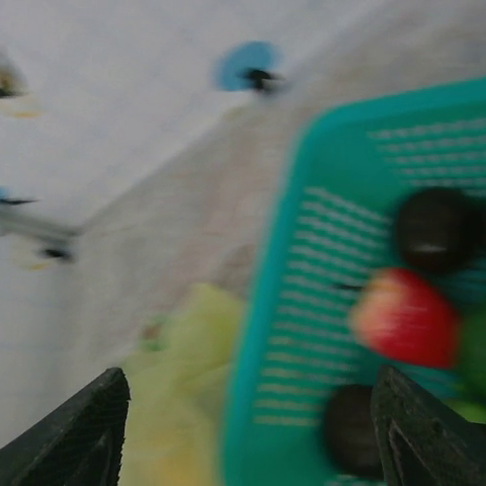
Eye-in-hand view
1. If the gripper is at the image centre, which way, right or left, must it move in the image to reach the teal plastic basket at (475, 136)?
right
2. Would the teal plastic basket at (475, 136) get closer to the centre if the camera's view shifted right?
yes
